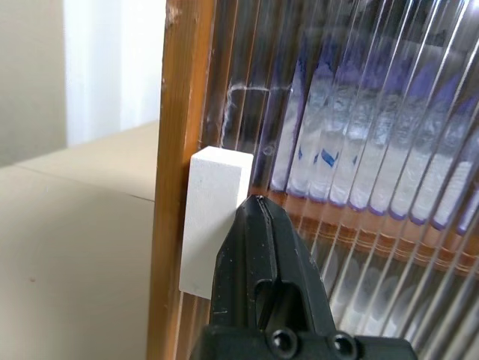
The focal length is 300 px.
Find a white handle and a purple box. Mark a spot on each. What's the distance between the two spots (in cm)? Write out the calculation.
White handle: at (213, 217), depth ≈ 10.2 cm
Purple box: at (329, 143), depth ≈ 11.4 cm
Offset in the image plane ≈ 5.1 cm
Depth offset = 11.4 − 10.2 = 1.2 cm
Straight-line distance = √(offset in the image plane² + depth offset²) = √(5.1² + 1.2²) = 5.2 cm
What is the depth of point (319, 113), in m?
0.111
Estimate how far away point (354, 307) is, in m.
0.124
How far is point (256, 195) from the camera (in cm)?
10.7
